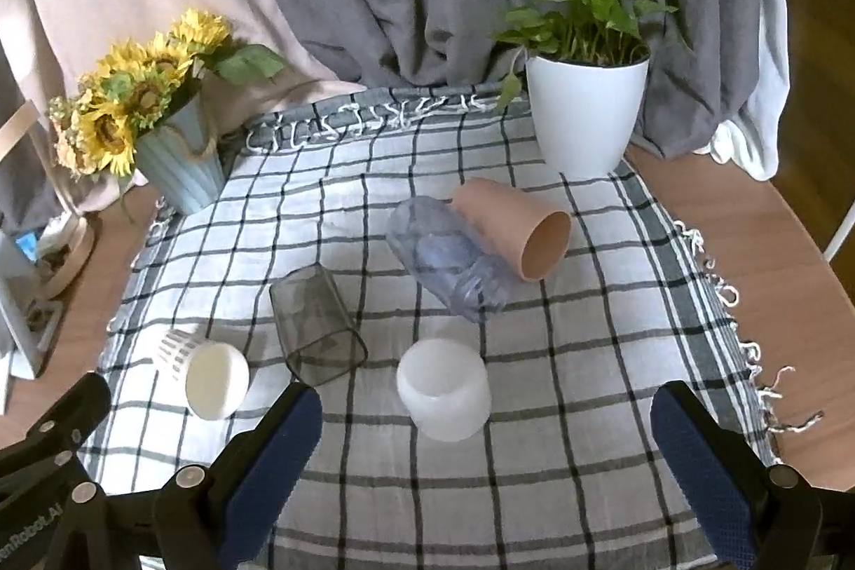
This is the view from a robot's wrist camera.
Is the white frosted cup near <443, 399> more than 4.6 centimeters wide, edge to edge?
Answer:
yep
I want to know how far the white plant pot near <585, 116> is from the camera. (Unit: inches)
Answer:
17.1 inches
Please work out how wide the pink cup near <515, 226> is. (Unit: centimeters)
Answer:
6.3 centimeters
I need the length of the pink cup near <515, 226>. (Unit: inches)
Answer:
4.5 inches
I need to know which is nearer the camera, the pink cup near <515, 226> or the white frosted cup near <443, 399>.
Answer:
the white frosted cup
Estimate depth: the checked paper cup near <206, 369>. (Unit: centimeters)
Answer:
30.0 centimeters
